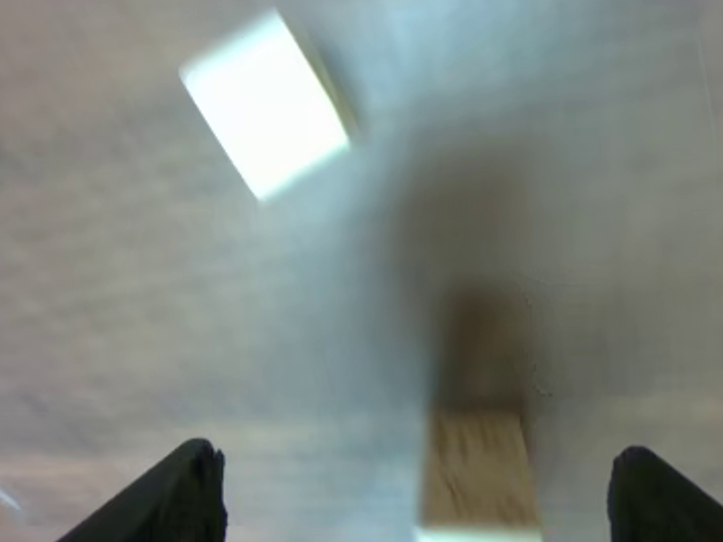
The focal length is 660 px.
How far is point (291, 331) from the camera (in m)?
0.211
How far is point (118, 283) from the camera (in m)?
0.211
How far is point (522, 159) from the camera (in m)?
0.200
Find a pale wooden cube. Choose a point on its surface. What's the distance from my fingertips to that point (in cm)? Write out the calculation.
Where the fingertips would meet: at (430, 480), depth ≈ 9.5 cm
Pale wooden cube: at (482, 528), depth ≈ 16.1 cm
Forward = object depth - fingertip depth = 16.1 - 9.5 = 6.6 cm
Right of the fingertips ≈ 1.2 cm
Down from the fingertips ≈ 3.6 cm
Total distance = √(forward² + right² + down²) = √(6.6² + 1.2² + 3.6²) = 7.6 cm
